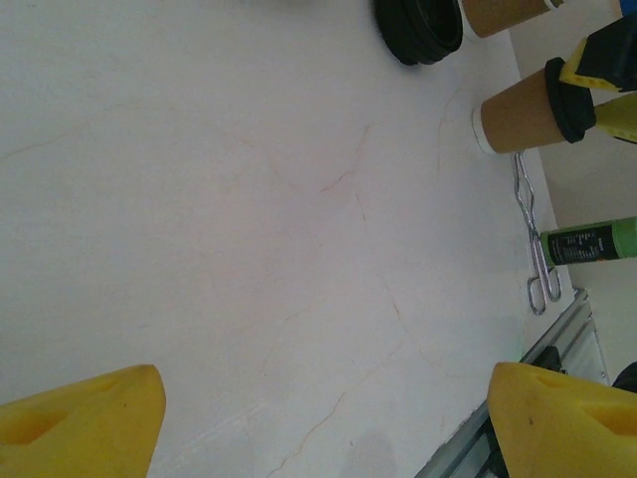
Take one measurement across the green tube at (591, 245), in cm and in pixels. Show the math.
True size ≈ 4.6 cm
Endpoints: (588, 224), (593, 260)
Size in pixels = √((593 - 588)² + (260 - 224)²) = 36 px
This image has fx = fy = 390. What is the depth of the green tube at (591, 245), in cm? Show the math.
Depth = focal length × true size / size in pixels = 390 × 4.6 / 36 = 49.8 cm
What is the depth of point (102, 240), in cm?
17.2
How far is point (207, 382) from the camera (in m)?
0.193
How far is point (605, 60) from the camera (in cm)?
32.6
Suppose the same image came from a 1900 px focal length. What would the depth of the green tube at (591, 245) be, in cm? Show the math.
Depth = focal length × true size / size in pixels = 1900 × 4.6 / 36 = 242.8 cm
